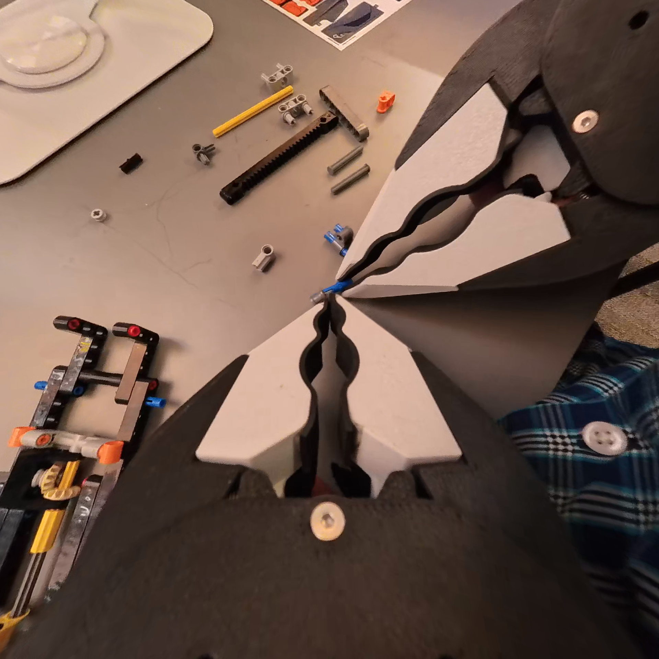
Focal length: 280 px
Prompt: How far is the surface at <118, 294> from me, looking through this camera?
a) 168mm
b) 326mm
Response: a

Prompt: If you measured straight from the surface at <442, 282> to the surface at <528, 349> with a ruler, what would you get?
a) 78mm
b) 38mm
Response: a

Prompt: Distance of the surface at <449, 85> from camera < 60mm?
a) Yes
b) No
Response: b

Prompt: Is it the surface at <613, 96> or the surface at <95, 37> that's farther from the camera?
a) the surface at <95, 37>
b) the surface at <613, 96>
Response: a

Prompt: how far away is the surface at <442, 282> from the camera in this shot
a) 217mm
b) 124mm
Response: b

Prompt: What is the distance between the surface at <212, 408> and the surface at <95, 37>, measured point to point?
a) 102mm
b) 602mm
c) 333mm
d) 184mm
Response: c

